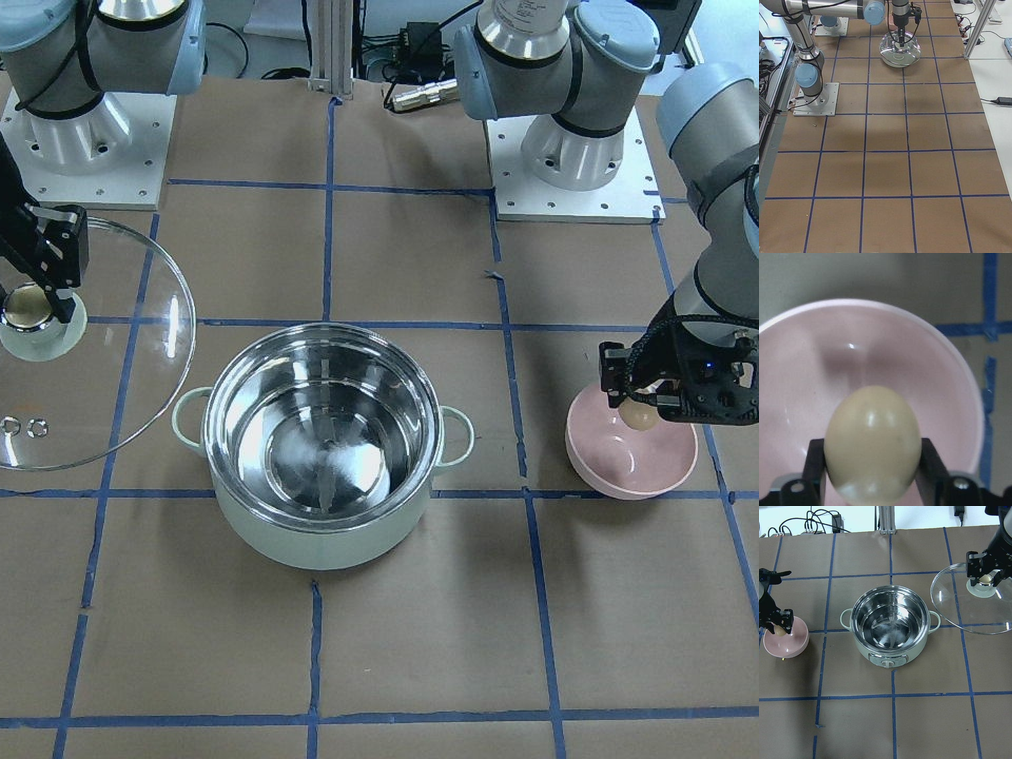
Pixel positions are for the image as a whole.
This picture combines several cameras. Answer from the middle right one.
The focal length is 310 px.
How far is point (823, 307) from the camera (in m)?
0.18
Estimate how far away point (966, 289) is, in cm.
22.3
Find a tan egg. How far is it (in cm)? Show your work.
Position in the image: (871, 441)
Endpoints: (824, 445), (921, 445)
Size in pixels = 921 - 824 = 97 px
True size ≈ 4.4 cm
Distance from the camera = focal length · true size / size in pixels = 310 · 4.4 / 97 = 14.1 cm
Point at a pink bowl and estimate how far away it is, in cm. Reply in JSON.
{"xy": [790, 385], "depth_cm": 21.9}
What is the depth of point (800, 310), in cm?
17.3
